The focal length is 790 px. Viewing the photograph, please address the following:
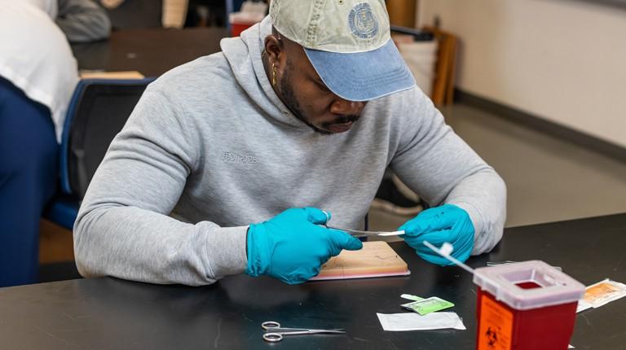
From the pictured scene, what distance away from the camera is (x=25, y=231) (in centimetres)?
221

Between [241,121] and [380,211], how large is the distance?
218cm

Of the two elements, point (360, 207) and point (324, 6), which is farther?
point (360, 207)

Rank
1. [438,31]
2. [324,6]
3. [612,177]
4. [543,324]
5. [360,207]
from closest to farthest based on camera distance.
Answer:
1. [543,324]
2. [324,6]
3. [360,207]
4. [612,177]
5. [438,31]

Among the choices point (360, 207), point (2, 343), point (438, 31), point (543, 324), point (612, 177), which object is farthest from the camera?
point (438, 31)

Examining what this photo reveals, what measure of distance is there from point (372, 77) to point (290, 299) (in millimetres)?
389

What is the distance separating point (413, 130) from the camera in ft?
5.38

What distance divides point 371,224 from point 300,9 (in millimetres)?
2176

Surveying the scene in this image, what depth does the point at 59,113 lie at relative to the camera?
7.47ft

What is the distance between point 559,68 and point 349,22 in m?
3.40

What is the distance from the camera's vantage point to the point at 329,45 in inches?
50.8

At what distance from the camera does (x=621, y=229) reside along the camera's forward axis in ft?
5.11

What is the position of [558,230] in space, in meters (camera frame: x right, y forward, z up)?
(0.48, 1.55, -0.11)

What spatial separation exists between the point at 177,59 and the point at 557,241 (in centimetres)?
191

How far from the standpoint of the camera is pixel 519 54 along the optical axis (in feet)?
15.5

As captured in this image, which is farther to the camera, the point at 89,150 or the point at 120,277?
the point at 89,150

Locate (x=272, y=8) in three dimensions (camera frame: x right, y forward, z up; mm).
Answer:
(-71, 1389, 294)

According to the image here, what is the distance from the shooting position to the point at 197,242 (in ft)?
4.08

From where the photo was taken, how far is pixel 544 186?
3.85 meters

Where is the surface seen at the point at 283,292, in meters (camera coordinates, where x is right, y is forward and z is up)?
(-0.05, 1.26, -0.19)

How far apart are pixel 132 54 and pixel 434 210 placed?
204 cm

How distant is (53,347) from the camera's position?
1.08 metres

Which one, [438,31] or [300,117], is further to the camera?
[438,31]
